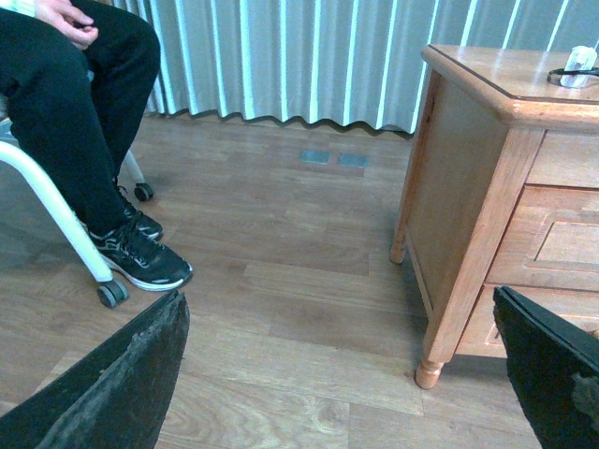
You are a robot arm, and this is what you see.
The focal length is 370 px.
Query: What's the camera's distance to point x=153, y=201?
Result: 124.1 cm.
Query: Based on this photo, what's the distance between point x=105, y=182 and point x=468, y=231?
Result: 74.5 cm.
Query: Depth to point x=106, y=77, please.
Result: 83.0 cm.
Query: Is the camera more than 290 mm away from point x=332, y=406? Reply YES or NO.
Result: YES.
